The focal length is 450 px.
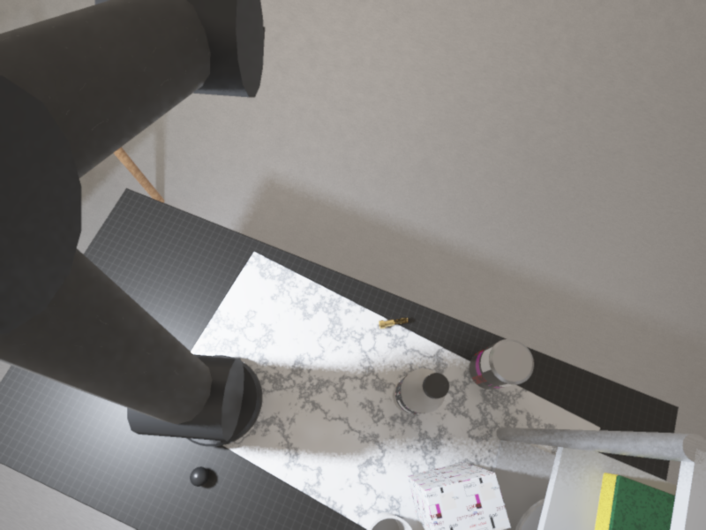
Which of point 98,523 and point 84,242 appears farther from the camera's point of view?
point 84,242

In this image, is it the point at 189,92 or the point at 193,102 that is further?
the point at 193,102

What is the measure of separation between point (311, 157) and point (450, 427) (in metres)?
1.163

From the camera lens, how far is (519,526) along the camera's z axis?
63.4 centimetres

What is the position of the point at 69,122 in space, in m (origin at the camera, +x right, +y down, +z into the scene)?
(-0.152, -0.076, 0.243)

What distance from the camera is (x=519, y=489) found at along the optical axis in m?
0.709

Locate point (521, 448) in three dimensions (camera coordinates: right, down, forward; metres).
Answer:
(0.271, 0.294, 0.729)

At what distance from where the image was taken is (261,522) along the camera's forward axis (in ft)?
2.299

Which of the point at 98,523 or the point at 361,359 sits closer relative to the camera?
the point at 361,359

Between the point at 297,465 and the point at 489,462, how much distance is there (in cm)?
30.8

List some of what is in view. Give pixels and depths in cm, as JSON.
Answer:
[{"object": "box", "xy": [458, 498], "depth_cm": 56.5}, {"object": "can", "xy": [501, 365], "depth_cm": 66.4}, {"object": "ball", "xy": [199, 476], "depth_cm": 69.5}, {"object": "bottle", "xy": [420, 391], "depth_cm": 58.1}]

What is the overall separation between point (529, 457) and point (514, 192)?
110.5 centimetres

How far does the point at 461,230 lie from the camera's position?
1.575 meters

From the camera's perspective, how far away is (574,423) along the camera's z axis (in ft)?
2.480

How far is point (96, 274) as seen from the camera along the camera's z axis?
1.001 feet

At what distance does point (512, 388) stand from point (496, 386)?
0.081m

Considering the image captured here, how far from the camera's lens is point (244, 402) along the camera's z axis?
724 millimetres

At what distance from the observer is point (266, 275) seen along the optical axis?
2.722 feet
